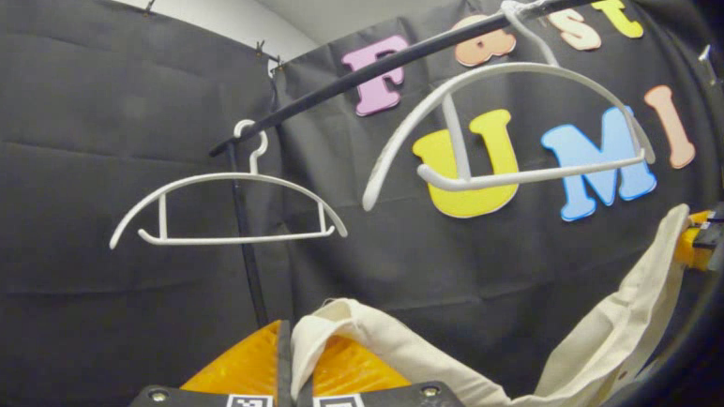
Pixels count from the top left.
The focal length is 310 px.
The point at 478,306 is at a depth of 78.4 centimeters.
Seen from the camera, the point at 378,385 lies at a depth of 8.6 centimeters.
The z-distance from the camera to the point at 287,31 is 197.2 centimeters.
